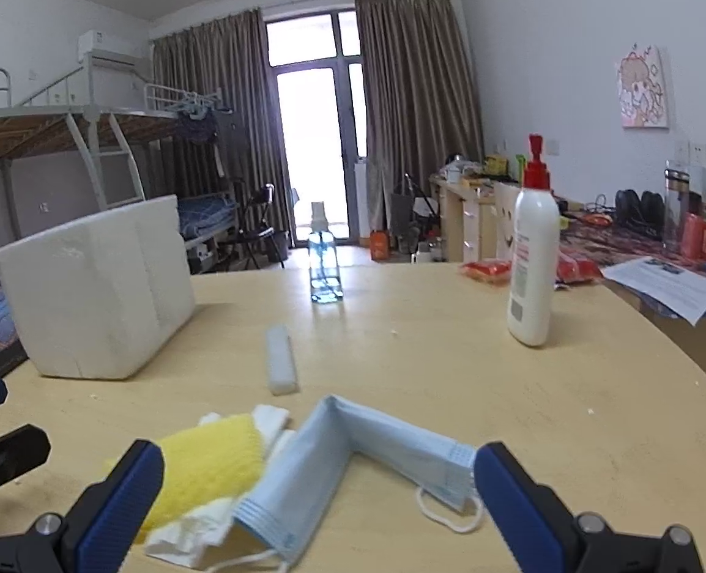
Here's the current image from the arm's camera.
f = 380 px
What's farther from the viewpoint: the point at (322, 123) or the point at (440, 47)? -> point at (322, 123)
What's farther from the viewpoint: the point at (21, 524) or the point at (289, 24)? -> point at (289, 24)
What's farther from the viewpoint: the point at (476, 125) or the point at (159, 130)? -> point at (476, 125)
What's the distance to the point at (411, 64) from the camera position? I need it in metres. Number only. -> 3.20
